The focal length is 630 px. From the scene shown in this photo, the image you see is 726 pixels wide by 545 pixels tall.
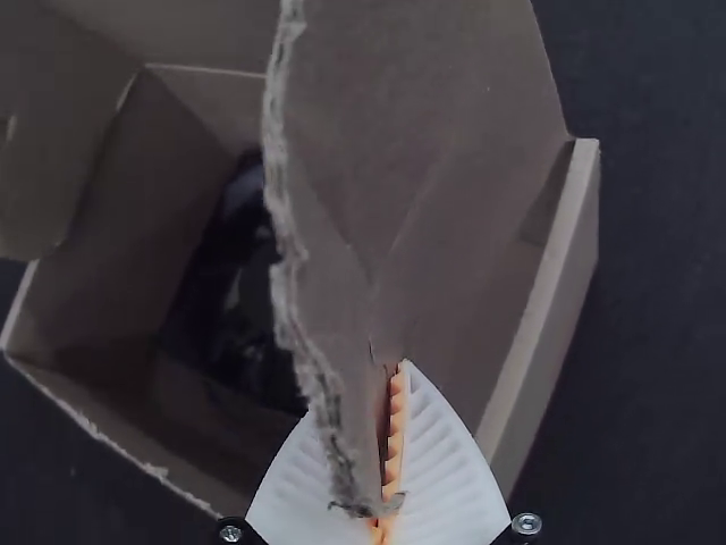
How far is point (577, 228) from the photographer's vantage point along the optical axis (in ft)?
0.50

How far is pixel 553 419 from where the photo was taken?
21.5 cm

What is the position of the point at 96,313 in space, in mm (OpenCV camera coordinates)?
(-118, 12, 246)

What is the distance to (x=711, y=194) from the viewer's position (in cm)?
22.1

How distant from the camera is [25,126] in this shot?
0.601 ft

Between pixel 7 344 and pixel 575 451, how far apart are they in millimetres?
222

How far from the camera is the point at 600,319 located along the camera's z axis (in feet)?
0.72

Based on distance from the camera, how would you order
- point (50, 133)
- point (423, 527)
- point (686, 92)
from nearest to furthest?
point (423, 527)
point (50, 133)
point (686, 92)

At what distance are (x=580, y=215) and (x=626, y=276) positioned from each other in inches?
3.40

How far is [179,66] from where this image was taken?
0.22 meters

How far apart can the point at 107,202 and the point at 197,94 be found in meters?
0.06

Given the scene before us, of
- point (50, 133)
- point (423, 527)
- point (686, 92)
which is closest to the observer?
point (423, 527)

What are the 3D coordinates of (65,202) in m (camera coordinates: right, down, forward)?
(-0.118, -0.032, 0.212)

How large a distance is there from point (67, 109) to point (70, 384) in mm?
114

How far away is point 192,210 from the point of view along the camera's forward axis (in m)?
0.28

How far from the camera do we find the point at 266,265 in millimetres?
269

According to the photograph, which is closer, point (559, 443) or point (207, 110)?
point (559, 443)

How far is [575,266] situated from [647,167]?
99 mm

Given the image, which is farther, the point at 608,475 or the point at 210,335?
the point at 210,335

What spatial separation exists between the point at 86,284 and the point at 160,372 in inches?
2.30

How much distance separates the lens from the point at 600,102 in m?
0.25

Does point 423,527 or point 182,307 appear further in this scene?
point 182,307

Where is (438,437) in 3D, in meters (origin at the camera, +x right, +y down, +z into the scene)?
(0.014, 0.031, 0.123)
